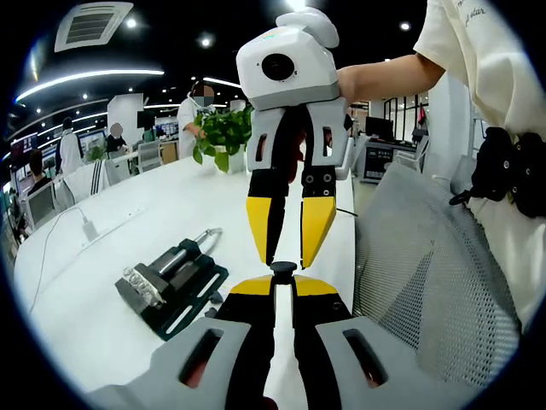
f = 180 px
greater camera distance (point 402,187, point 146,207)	point 146,207
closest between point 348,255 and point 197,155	point 348,255
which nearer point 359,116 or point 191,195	point 191,195
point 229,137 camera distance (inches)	26.7
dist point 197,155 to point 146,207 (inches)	12.2
